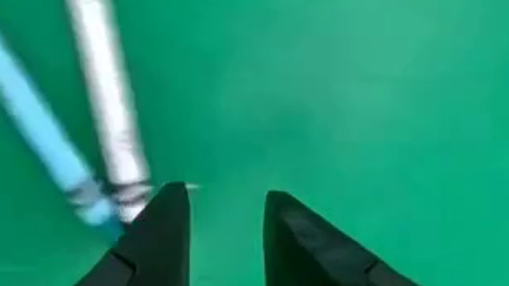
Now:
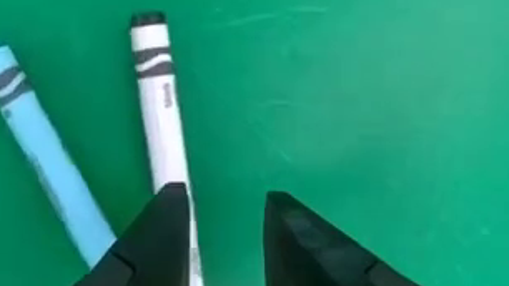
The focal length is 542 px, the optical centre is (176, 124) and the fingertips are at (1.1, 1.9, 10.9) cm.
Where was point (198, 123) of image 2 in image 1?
[128, 24]
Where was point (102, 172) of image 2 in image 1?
[40, 66]
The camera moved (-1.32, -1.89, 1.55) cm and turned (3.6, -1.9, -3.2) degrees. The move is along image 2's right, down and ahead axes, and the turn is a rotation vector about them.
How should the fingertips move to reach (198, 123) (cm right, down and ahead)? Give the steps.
Same point in image 1: (128, 24)
Lens distortion: small
Without the rotation = (128, 24) rotated by (-3.6, 1.9, 3.2) degrees = (151, 57)
Disparity in y = 57 - 123 = -66 px
Pixels from centre = 57 - 124 = -67 px
Depth = (focal length * move down - pixels from centre * move ahead) / disparity = (542 * (-1.89) - (-67) * 1.55) / (-66) = (-1024.38 - (-103.85)) / (-66) = -920.53 / (-66) = 13.9 cm
Right of the camera = (x - centre x) * depth / focal length = (198 - 176) * 13.9 / 542 = 0.6 cm
Down from the camera = (y - centre y) * depth / focal length = (123 - 124) * 13.9 / 542 = 0.0 cm
Offset = (right, down, depth) - fingertips = (0.6, 0.0, 13.9) - (1.1, 1.9, 10.9) = (-0.5, -1.9, 3.0) cm
Between the fingers? no
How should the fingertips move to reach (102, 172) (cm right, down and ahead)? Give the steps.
Same point in image 1: (40, 66)
Lens distortion: small
Without the rotation = (40, 66) rotated by (-3.6, 1.9, 3.2) degrees = (62, 94)
Disparity in y = 94 - 172 = -78 px
Pixels from centre = 94 - 124 = -30 px
Depth = (focal length * move down - pixels from centre * move ahead) / disparity = (542 * (-1.89) - (-30) * 1.55) / (-78) = (-1024.38 - (-46.5)) / (-78) = -977.88 / (-78) = 12.5 cm
Right of the camera = (x - centre x) * depth / focal length = (102 - 176) * 12.5 / 542 = -1.7 cm
Down from the camera = (y - centre y) * depth / focal length = (172 - 124) * 12.5 / 542 = 1.1 cm
Offset = (right, down, depth) - fingertips = (-1.7, 1.1, 12.5) - (1.1, 1.9, 10.9) = (-2.8, -0.8, 1.6) cm
Between the fingers? no
